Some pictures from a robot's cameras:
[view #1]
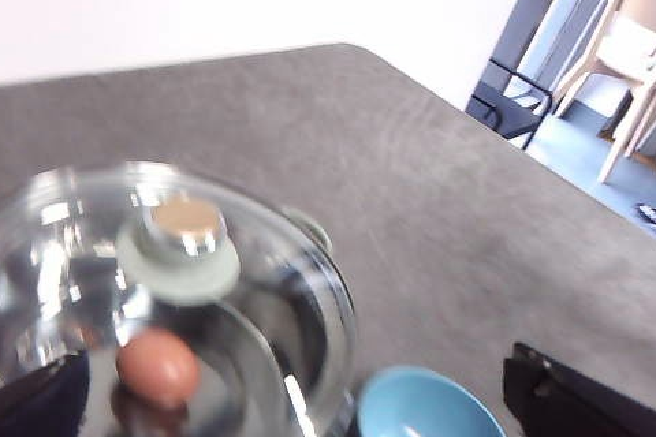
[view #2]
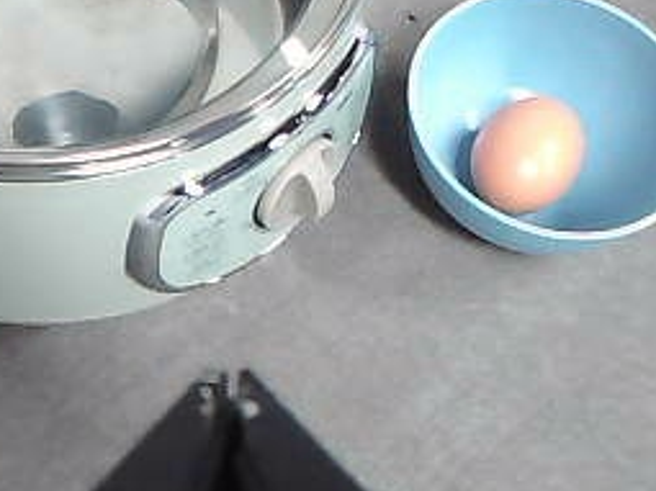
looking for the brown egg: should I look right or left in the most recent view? right
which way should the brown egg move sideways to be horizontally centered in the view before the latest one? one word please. right
